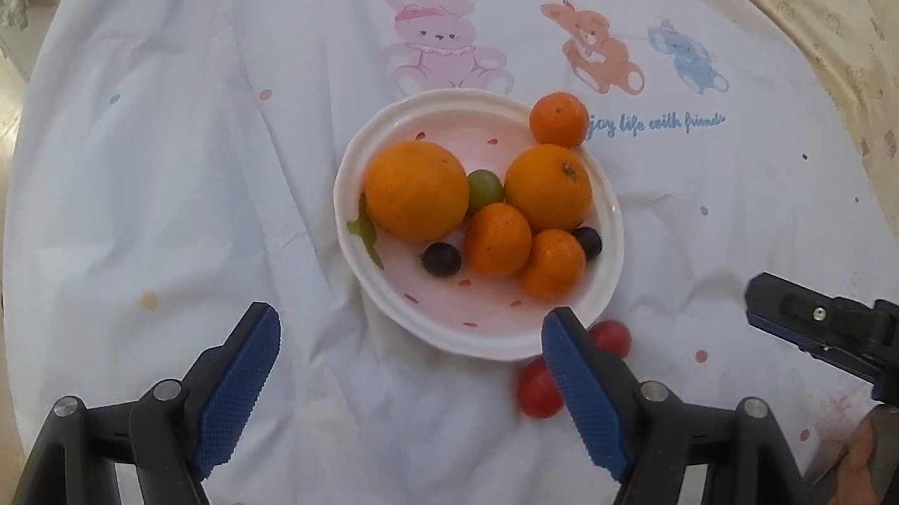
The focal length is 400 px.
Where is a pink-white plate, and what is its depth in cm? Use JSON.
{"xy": [462, 313], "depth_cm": 23.0}
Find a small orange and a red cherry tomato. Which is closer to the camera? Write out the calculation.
Small orange: at (497, 244), depth: about 22.1 cm
Red cherry tomato: at (540, 400), depth: about 19.6 cm
Compare the depths: 19.6 < 22.1
Closer: red cherry tomato
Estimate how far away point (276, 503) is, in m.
0.150
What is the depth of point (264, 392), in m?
0.185
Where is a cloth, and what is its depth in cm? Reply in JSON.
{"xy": [387, 487], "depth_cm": 17.0}
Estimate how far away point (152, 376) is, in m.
0.167
